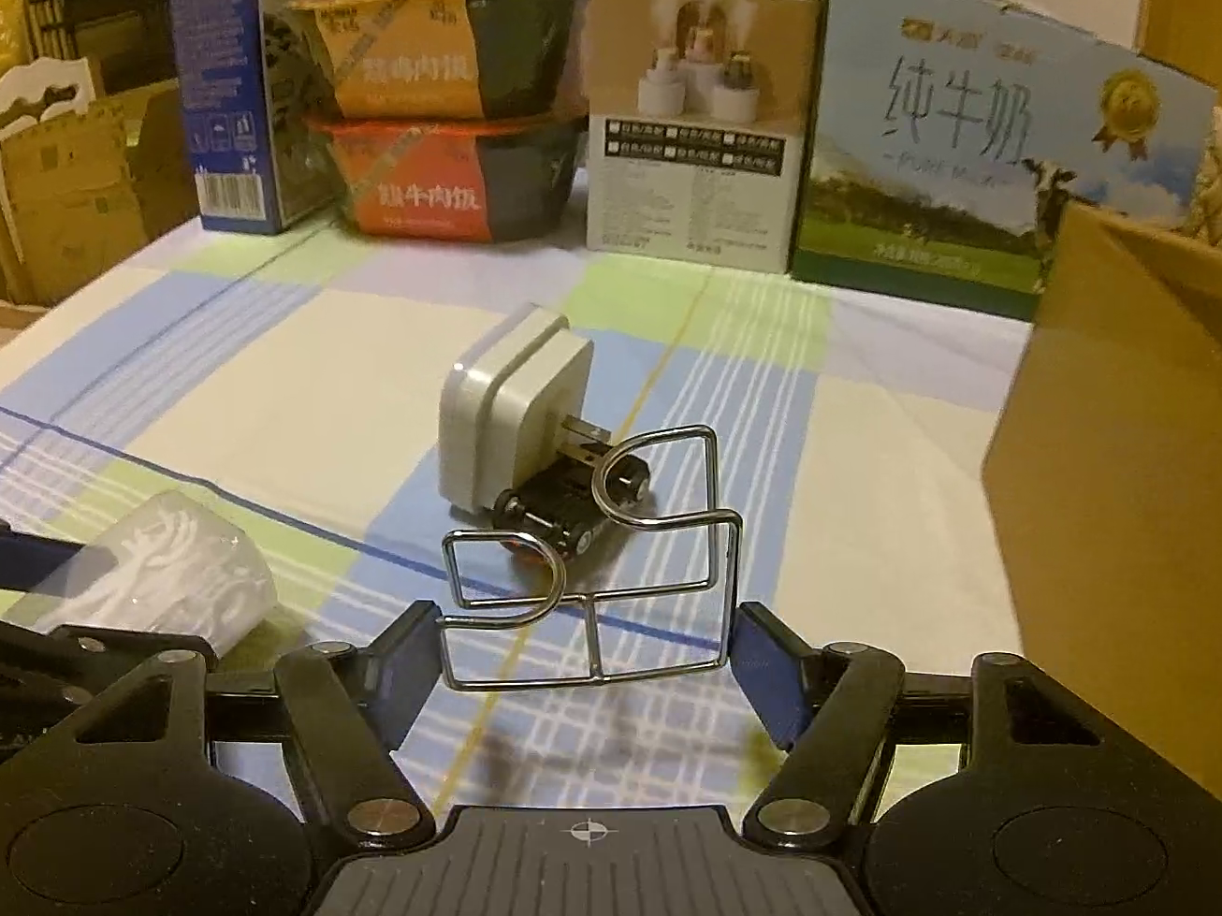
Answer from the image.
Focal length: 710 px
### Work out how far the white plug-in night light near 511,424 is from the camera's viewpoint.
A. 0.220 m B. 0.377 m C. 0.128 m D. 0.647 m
A.

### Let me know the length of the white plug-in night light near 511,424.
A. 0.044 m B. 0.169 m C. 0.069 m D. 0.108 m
C.

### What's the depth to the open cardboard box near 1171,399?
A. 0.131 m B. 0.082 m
A.

